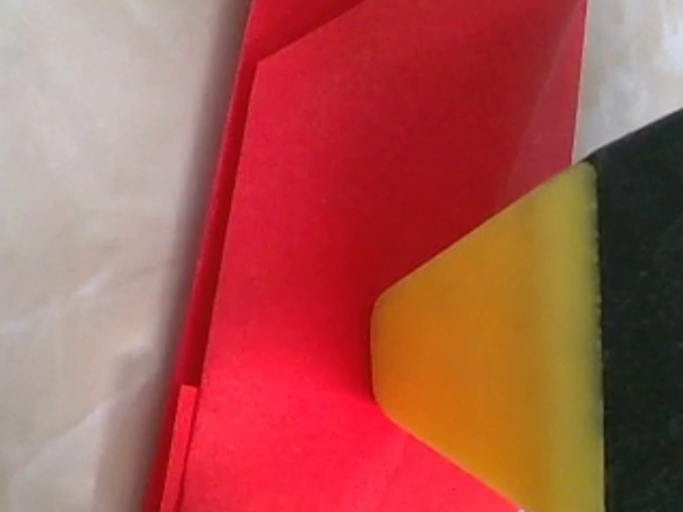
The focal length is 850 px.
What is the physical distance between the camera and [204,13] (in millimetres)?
104

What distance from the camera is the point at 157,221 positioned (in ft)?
0.318

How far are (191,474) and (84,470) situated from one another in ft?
0.044

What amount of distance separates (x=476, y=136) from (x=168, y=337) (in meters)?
0.069

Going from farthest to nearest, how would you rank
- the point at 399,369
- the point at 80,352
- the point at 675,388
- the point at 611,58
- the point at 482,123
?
the point at 611,58, the point at 482,123, the point at 399,369, the point at 80,352, the point at 675,388

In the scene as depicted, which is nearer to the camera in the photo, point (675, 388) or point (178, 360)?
point (675, 388)

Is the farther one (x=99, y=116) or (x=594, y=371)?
(x=99, y=116)

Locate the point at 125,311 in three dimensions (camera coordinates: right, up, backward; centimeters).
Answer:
(-2.4, -0.6, -9.3)

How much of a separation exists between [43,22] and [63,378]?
3.7 cm

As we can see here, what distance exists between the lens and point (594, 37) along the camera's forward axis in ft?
0.612

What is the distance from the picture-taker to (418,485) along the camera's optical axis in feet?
0.419

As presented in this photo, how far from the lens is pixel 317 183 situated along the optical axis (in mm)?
114

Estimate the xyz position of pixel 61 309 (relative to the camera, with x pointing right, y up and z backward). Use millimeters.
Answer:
(-30, -6, -87)

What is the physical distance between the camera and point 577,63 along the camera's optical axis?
176 millimetres

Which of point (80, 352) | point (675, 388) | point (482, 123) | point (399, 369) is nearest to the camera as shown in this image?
point (675, 388)

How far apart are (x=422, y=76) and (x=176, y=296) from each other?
56 millimetres

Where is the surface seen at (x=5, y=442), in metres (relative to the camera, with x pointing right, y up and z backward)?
(-0.034, -0.019, -0.081)

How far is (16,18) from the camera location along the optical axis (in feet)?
0.279

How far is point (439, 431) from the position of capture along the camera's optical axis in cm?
9.6

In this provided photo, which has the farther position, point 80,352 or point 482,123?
point 482,123

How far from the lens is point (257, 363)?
0.104 metres

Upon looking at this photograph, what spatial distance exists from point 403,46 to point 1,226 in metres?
0.069
